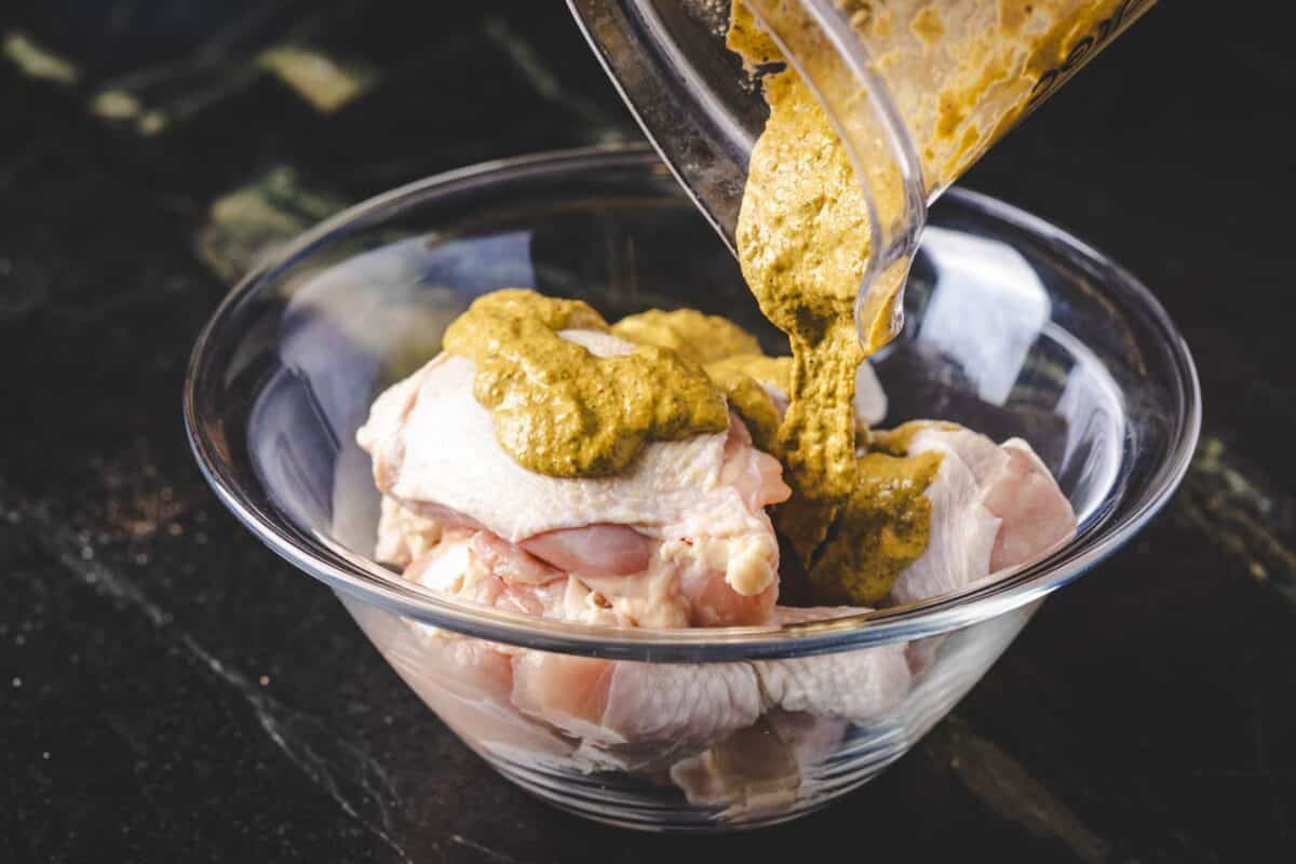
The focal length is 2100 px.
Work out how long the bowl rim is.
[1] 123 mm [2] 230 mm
[2]
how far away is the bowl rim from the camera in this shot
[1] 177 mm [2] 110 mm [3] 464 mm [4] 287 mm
[3]
